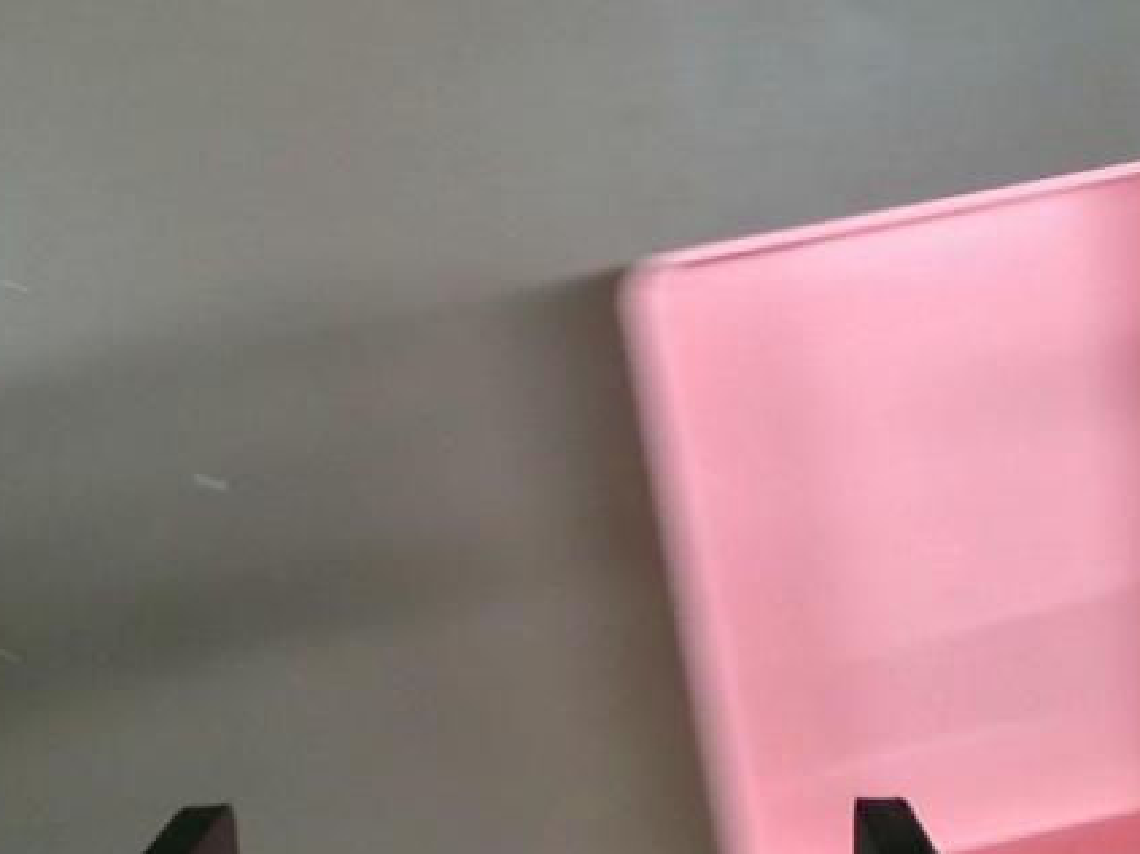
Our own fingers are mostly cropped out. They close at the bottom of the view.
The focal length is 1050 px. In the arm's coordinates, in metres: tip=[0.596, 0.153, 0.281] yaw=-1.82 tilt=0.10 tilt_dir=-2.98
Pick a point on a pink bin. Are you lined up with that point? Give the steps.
Pink bin: at (1014, 459)
Where the gripper would land: (555, 440)
Error right in the image ~ 0.199 m
Error up in the image ~ -0.012 m
Image right, in the arm's axes = (cos(yaw), sin(yaw)) = (cos(-1.82), sin(-1.82)) = (-0.247, -0.969)
Image up, in the arm's axes = (-sin(yaw), cos(yaw)) = (0.969, -0.247)
Move = error right * image right + error up * image up = 0.199 * (-0.247, -0.969) + (-0.012) * (0.969, -0.247) = (-0.061, -0.190) m
Goal = tip + move = (0.596, 0.153) + (-0.061, -0.190) = (0.535, -0.037) m
Distance to move = sqrt((-0.061)**2 + (-0.190)**2) = 0.200 m
Lined up (within 0.02 m)? 0.200 >= 0.02, so no
